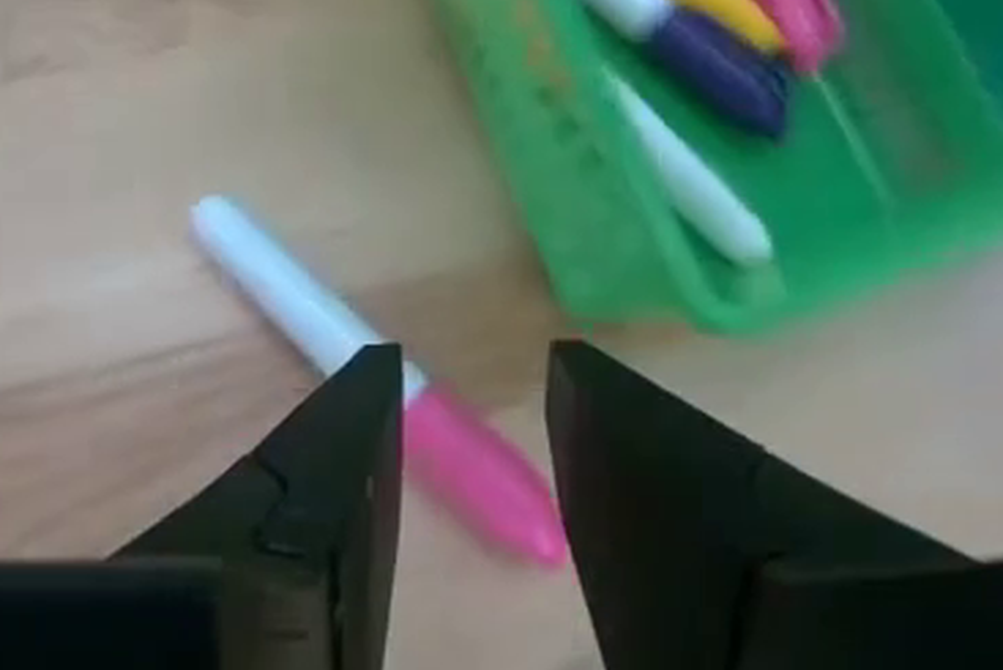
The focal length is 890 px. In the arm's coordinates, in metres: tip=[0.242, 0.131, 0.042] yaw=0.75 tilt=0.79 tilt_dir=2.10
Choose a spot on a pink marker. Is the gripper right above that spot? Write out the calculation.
Pink marker: at (471, 471)
Spot straight below the gripper: (396, 460)
Gap right in the image ≈ 0.013 m
Gap up in the image ≈ -0.002 m
Image right, in the arm's axes = (cos(yaw), sin(yaw)) = (cos(0.75), sin(0.75)) = (0.732, 0.682)
Image up, in the arm's axes = (-sin(yaw), cos(yaw)) = (-0.682, 0.732)
Move = gap right × image right + gap up × image up = 0.013 × (0.732, 0.682) + (-0.002) × (-0.682, 0.732) = (0.011, 0.007) m
New position = tip + move = (0.242, 0.131) + (0.011, 0.007) = (0.253, 0.138) m
Length of the move = √(0.011² + 0.007²) = 0.013 m
Lined up (within 0.02 m)? 0.013 < 0.02, so yes
